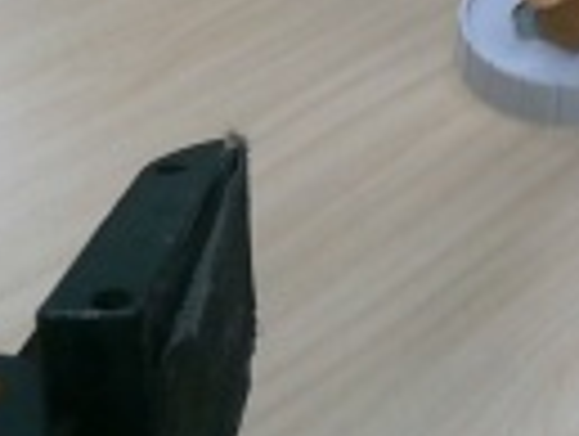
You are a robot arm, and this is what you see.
Can you tell how far the point at (267, 253) is from the camera? (in cm) Answer in JSON.
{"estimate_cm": 24.6}
Looking at this photo, what's the depth of the point at (60, 218)? (in cm) Answer in JSON.
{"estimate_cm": 26.2}
The point at (347, 83) farther than the point at (379, 253) by? (in cm) Answer in JSON.
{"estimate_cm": 3.8}
Depth estimate for the point at (307, 276), please. (in cm) Answer in JSON.
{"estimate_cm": 24.1}
